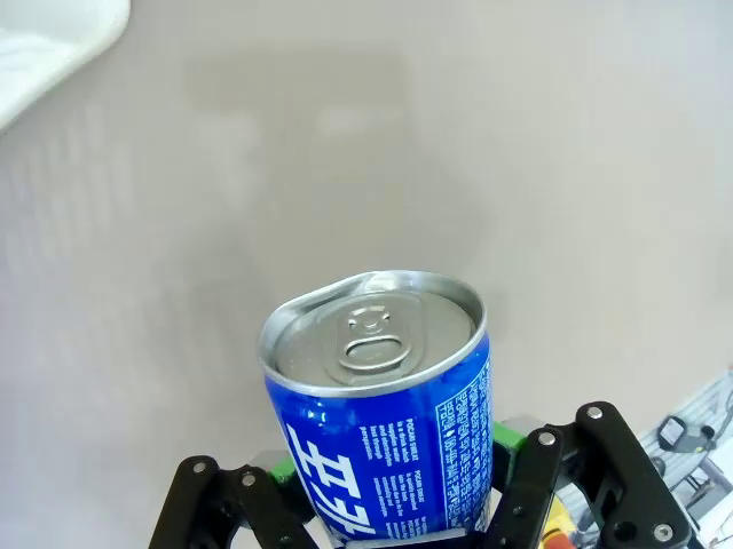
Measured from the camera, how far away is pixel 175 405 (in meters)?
0.18

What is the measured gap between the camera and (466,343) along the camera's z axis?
0.09 meters

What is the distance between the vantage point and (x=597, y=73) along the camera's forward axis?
149 mm

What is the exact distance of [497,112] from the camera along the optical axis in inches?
5.92

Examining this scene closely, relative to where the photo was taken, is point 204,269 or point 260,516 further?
point 204,269

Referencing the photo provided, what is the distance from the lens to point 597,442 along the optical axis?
0.09 meters

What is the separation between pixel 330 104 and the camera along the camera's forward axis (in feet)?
0.46

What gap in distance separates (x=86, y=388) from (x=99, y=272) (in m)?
0.07

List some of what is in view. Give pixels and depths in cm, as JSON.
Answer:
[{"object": "blue can", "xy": [384, 422], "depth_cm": 8.1}]

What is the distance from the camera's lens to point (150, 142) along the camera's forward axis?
132 millimetres

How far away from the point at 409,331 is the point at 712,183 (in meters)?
0.23

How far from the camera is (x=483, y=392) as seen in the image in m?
0.09

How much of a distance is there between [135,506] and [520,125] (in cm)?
29.1

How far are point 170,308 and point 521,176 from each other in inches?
6.18

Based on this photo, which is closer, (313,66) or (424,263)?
(313,66)

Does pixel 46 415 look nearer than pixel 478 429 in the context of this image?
No

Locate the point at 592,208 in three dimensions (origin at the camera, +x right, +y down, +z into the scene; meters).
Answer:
(0.108, -0.035, 0.176)

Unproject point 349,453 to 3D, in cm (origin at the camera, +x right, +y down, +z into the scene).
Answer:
(-0.4, 3.7, 8.4)
